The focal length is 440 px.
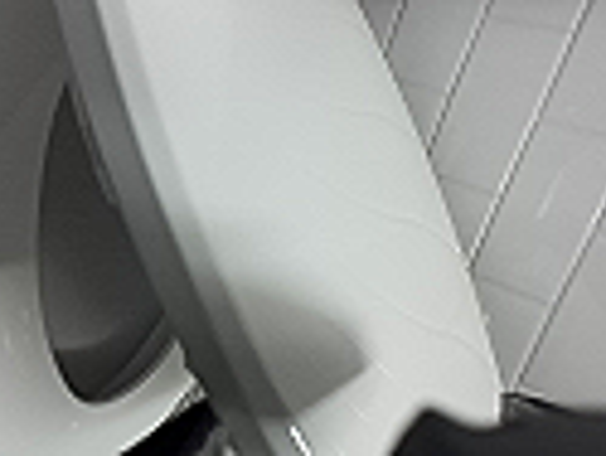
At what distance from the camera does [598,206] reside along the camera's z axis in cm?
40.7

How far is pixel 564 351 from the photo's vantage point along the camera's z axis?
0.427 meters

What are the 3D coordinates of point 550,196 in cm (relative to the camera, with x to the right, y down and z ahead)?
(23.3, -3.0, 42.3)

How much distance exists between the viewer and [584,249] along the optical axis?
414 millimetres

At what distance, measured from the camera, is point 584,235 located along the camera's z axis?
0.413 metres

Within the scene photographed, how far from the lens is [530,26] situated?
1.371 feet

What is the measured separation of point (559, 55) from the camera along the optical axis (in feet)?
1.351

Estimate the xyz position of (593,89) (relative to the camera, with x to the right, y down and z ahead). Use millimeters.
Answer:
(258, -123, 402)

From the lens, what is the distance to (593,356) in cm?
41.6

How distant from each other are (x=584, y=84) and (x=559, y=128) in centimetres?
4.1

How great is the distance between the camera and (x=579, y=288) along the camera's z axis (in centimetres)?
41.8

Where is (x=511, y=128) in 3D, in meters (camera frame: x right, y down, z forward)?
(0.201, -0.096, 0.434)

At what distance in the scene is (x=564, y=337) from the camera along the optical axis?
426 mm

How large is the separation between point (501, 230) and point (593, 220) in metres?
0.076

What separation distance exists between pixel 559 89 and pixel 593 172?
82mm
